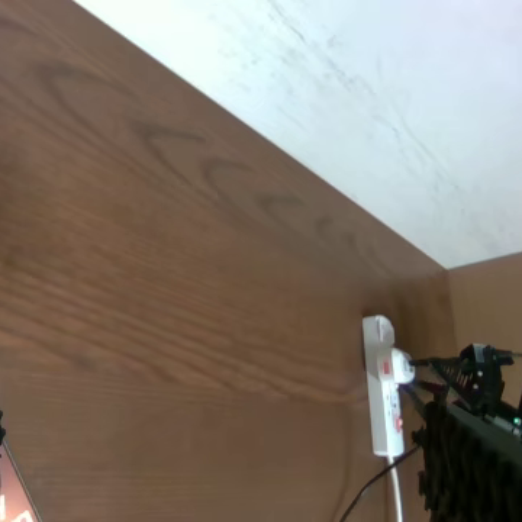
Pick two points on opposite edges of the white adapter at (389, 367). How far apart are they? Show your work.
Actual span ≈ 20.5 cm
Edges: (385, 318), (397, 455)
Span in pixels = sqrt((397 - 385)^2 + (455 - 318)^2) = 138 px
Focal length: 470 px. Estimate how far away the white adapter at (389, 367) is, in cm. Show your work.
Distance = focal length * actual span / span in pixels = 470 * 20.5 / 138 = 69.8 cm
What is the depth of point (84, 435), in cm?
37.2
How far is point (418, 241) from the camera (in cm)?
99.8
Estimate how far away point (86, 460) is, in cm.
36.8
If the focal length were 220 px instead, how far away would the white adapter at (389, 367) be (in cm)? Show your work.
Distance = focal length * actual span / span in pixels = 220 * 20.5 / 138 = 32.7 cm
